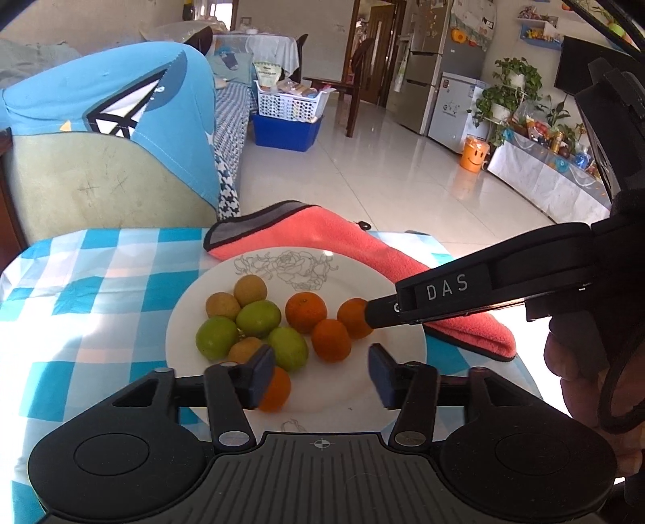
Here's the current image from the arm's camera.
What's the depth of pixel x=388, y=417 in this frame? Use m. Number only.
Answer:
0.177
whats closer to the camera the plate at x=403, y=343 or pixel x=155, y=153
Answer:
plate at x=403, y=343
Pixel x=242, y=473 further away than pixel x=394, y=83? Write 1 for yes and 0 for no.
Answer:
0
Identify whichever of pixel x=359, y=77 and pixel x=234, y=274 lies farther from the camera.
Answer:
pixel x=359, y=77
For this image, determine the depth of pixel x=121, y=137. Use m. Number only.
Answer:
0.258
